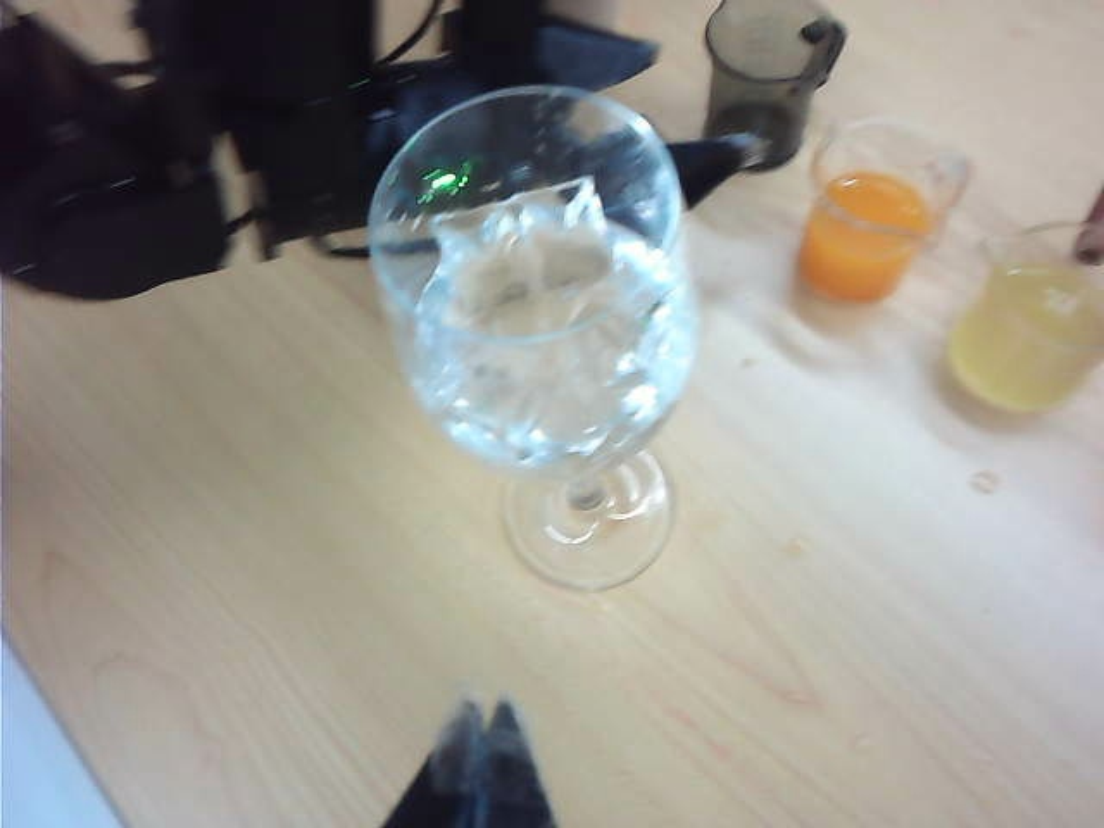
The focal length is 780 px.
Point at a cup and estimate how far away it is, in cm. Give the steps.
Location: (887, 180)
Edges: (815, 180), (926, 244)
Size in the image = sqrt((926 - 815)^2 + (244 - 180)^2) = 128 px
True size: about 5.6 cm
Distance = focal length * true size / size in the image = 780 * 5.6 / 128 = 34.1 cm
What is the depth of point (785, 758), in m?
0.296
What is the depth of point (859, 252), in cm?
33.5
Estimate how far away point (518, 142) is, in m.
0.188
